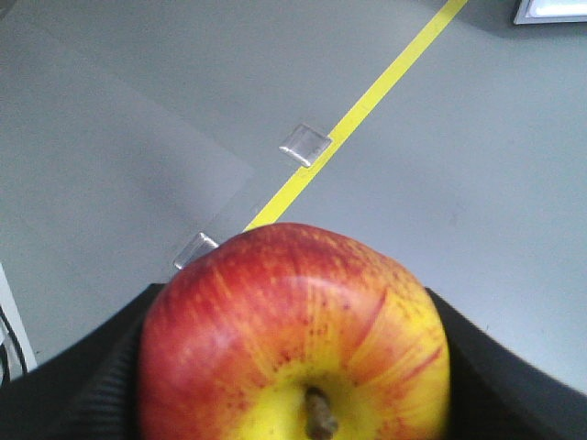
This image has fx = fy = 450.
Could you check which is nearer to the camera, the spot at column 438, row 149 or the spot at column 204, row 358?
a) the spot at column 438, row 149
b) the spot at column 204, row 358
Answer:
b
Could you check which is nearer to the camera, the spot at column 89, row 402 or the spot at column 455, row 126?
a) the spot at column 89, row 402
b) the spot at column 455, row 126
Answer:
a
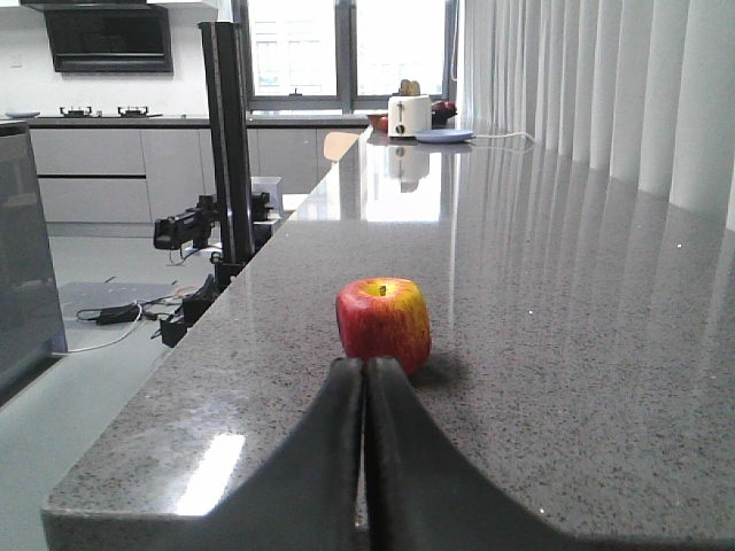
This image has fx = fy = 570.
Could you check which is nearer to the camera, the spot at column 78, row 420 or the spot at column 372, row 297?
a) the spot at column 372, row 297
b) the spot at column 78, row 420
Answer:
a
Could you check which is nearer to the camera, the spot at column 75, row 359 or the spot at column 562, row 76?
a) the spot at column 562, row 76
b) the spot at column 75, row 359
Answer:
a
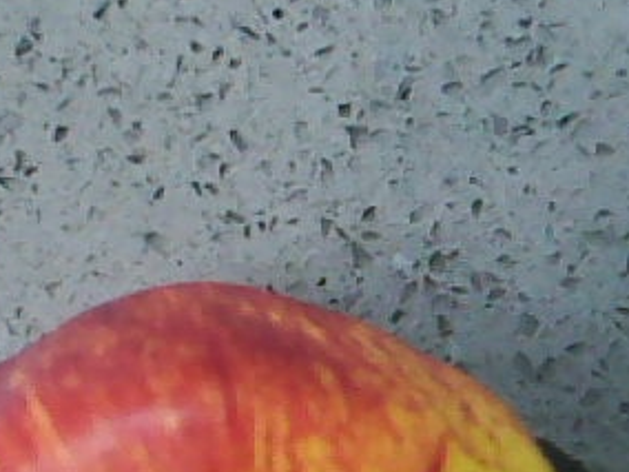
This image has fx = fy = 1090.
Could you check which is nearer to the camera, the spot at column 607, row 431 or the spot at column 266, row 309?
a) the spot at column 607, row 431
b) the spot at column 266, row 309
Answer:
b
